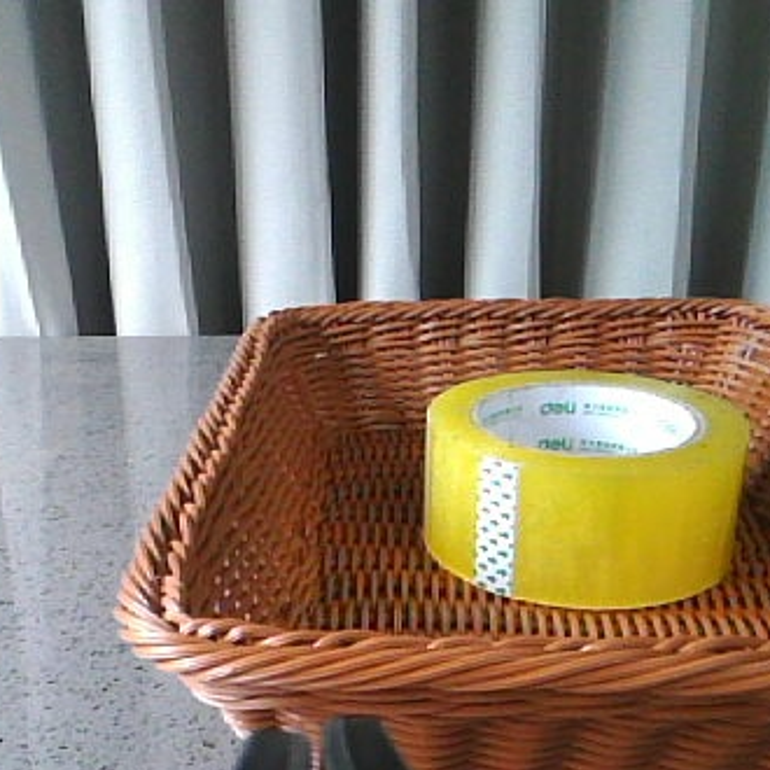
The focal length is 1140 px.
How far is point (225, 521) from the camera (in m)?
0.345
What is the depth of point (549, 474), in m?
0.368
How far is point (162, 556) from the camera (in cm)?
29.9
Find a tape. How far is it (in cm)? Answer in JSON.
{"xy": [584, 488], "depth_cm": 36.6}
